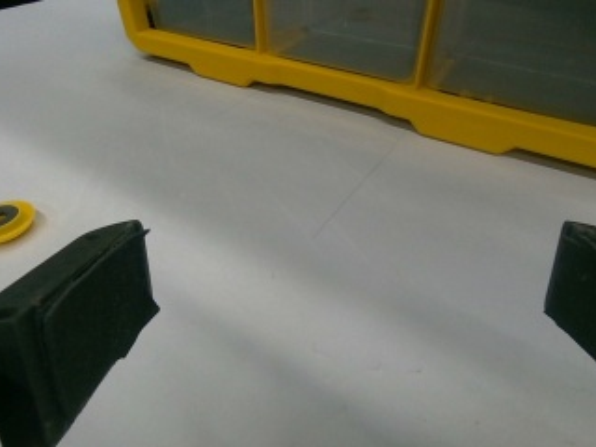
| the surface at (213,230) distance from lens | 19.5 cm |
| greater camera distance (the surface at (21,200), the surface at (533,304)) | the surface at (21,200) |
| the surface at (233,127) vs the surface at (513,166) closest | the surface at (513,166) |
